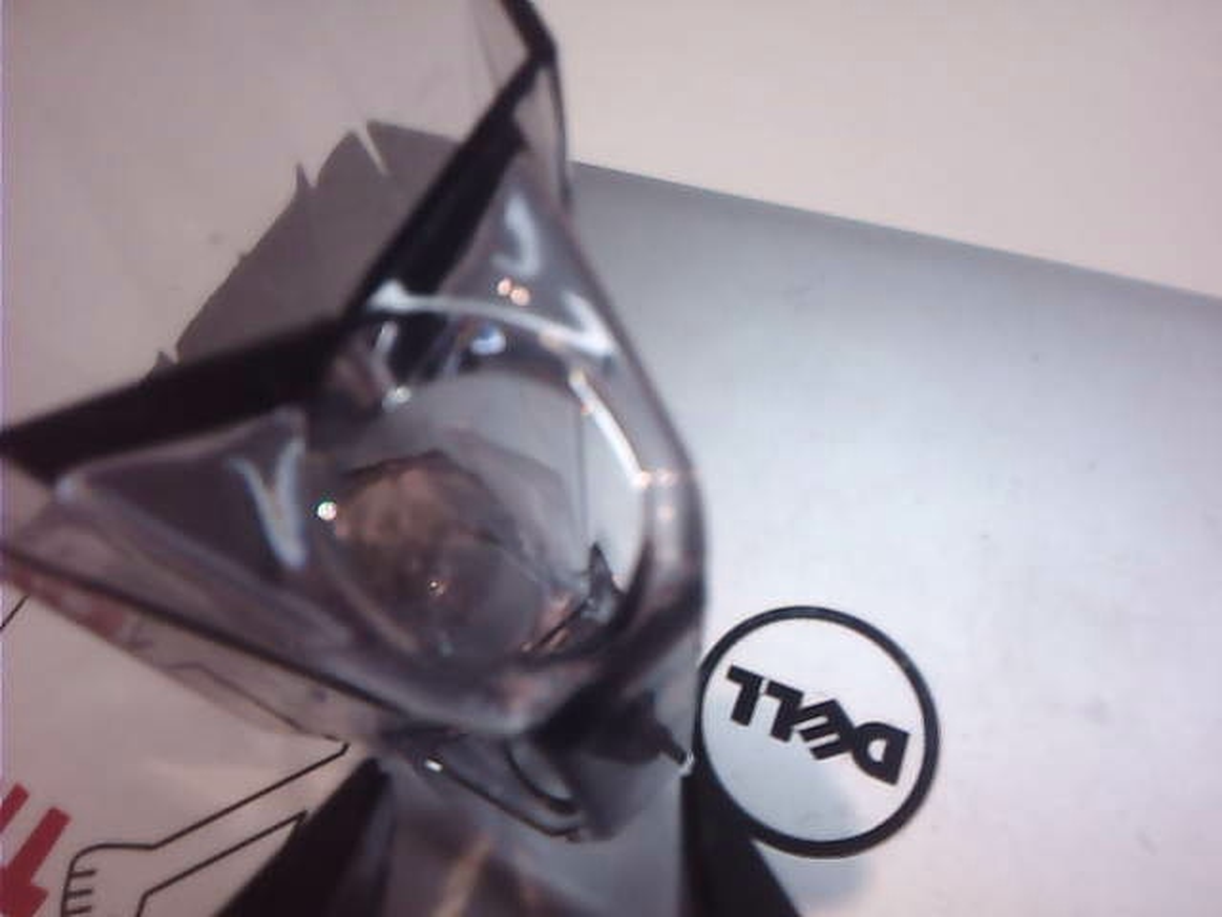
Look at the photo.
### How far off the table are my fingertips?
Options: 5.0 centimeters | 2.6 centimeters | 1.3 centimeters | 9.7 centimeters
5.0 centimeters

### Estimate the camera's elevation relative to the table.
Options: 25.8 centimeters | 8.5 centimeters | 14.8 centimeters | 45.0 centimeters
14.8 centimeters

